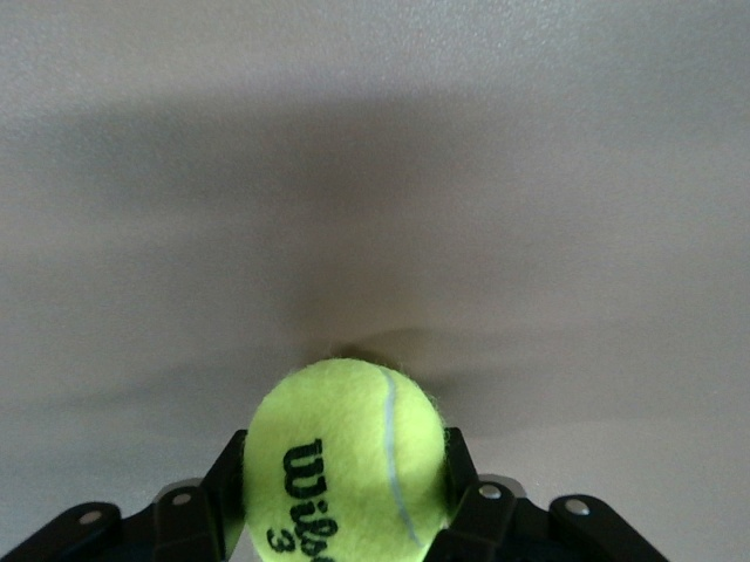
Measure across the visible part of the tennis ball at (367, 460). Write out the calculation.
True size ≈ 5.6 cm
Endpoints: (244, 460), (443, 460)
Apparent size = 443 - 244 = 199 px
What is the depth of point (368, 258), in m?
0.15
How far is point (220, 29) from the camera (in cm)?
11.9
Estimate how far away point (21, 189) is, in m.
0.14
